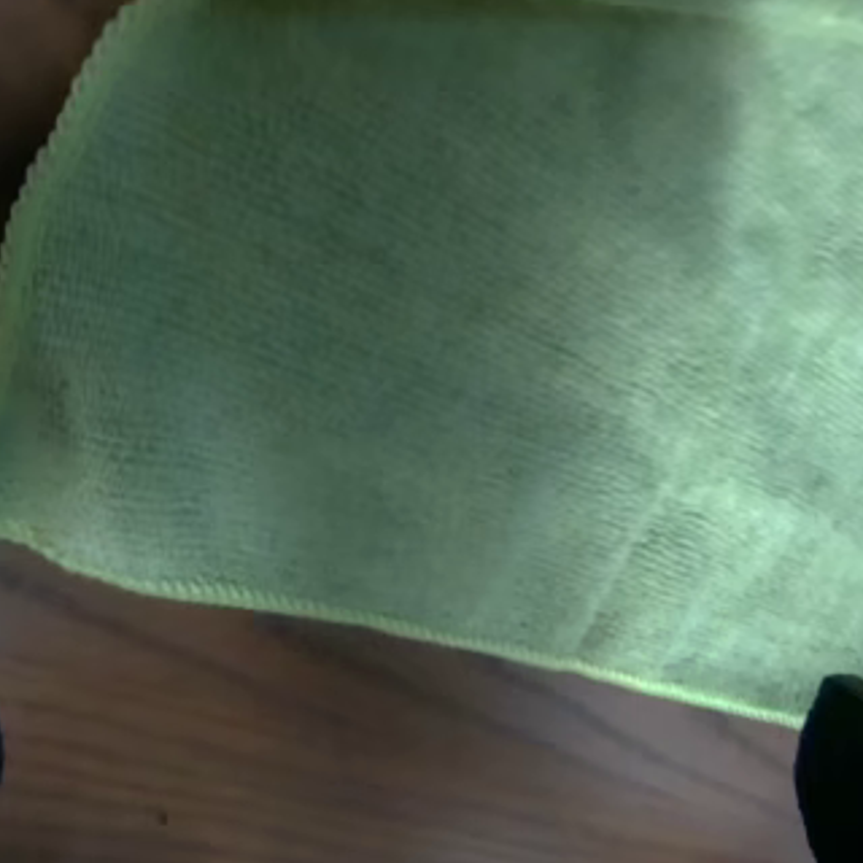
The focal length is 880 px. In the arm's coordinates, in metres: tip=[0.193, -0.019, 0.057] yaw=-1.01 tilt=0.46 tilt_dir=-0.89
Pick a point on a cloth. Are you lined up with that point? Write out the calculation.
Cloth: pixel (608, 265)
Going straight down, the gripper lands at: (208, 458)
Offset right in the picture ≈ 0.083 m
Offset up in the picture ≈ 0.026 m
Picture right, in the arm's axes = (cos(yaw), sin(yaw)) = (cos(-1.01), sin(-1.01)) = (0.532, -0.847)
Picture up, in the arm's axes = (-sin(yaw), cos(yaw)) = (0.847, 0.532)
Move = offset right × picture right + offset up × picture up = 0.083 × (0.532, -0.847) + 0.026 × (0.847, 0.532) = (0.066, -0.056) m
Goal = tip + move = (0.193, -0.019) + (0.066, -0.056) = (0.259, -0.075) m
Length of the move = √(0.066² + (-0.056)²) = 0.087 m
Lined up (within 0.02 m)? 0.087 ≥ 0.02, so no
